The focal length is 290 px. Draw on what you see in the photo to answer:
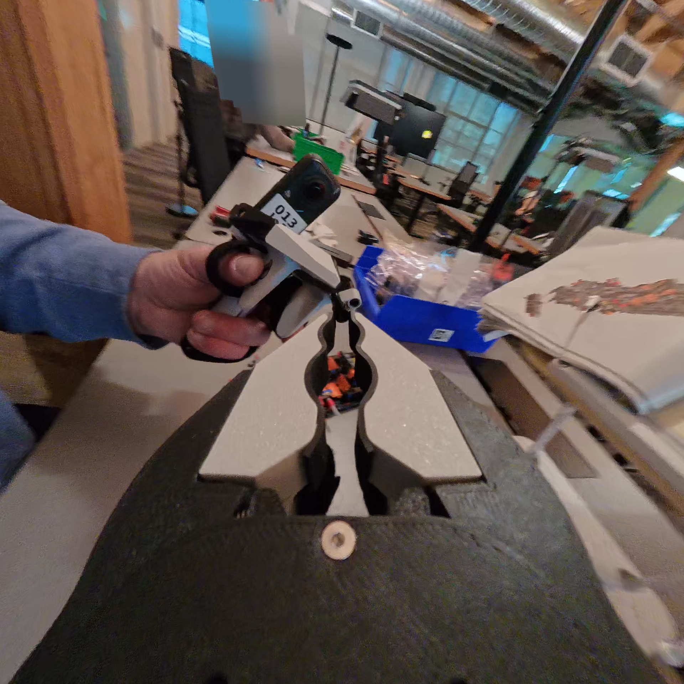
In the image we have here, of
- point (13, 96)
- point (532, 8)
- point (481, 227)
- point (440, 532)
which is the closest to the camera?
point (440, 532)

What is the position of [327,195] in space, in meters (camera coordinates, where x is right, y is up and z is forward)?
(-0.013, 0.137, 0.268)

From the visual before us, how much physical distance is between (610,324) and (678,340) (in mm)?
49

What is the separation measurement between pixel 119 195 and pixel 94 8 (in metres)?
0.27

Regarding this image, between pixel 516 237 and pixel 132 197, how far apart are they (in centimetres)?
315.6

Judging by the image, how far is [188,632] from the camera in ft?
0.13

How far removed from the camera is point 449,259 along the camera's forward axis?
0.48 metres

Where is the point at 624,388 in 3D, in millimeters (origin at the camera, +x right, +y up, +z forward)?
(235, -39, 238)

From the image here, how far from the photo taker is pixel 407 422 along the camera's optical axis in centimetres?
7.6

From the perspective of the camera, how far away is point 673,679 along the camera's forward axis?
0.26m

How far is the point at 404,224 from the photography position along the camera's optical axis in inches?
180.41

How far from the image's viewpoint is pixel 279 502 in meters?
0.06

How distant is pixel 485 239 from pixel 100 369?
3.597 feet

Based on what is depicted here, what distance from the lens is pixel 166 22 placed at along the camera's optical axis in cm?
378.6

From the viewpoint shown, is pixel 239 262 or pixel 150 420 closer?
pixel 239 262

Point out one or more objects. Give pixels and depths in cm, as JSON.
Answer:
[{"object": "connector", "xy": [350, 300], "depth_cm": 15.3}, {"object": "open instruction booklet", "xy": [592, 307], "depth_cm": 31.0}]

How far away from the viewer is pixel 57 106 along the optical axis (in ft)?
1.34

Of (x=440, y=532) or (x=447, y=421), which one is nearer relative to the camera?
(x=440, y=532)
